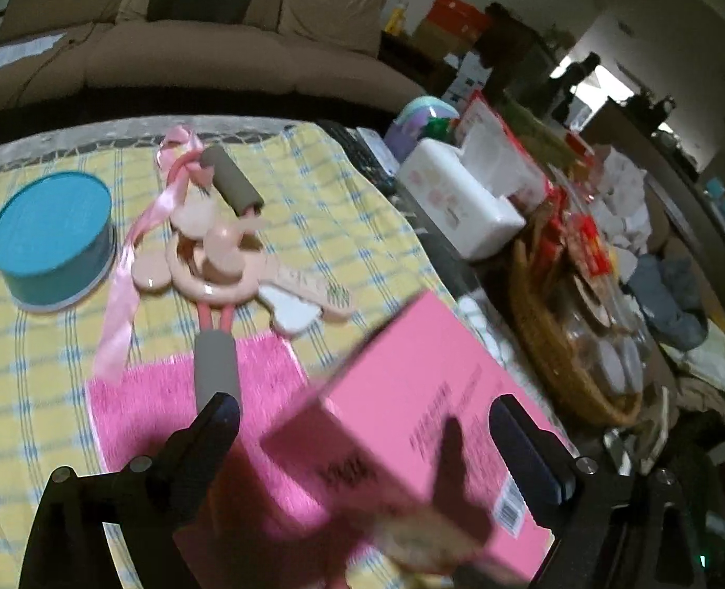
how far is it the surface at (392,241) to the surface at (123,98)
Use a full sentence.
The direct distance between the surface at (392,241) and the surface at (123,98) works out to 79.9 centimeters.
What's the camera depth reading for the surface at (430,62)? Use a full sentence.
The camera sees the surface at (430,62) at a depth of 117.6 centimeters.
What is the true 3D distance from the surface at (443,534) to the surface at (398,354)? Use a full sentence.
A straight line from the surface at (443,534) to the surface at (398,354) would be 8.6 centimeters long.
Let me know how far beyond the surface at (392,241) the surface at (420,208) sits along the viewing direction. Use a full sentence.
From the viewpoint, the surface at (420,208) is farther than the surface at (392,241) by approximately 5.6 centimeters.
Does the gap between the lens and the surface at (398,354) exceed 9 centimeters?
yes
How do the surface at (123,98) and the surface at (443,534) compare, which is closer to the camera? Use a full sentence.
Checking the surface at (123,98) against the surface at (443,534), the one with less depth is the surface at (443,534).
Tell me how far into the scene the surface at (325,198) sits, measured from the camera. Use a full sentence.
Along the camera's viewing axis, the surface at (325,198) is 36.9 centimeters out.
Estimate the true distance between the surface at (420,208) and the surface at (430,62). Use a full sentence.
The direct distance between the surface at (420,208) and the surface at (430,62) works out to 122.5 centimeters.
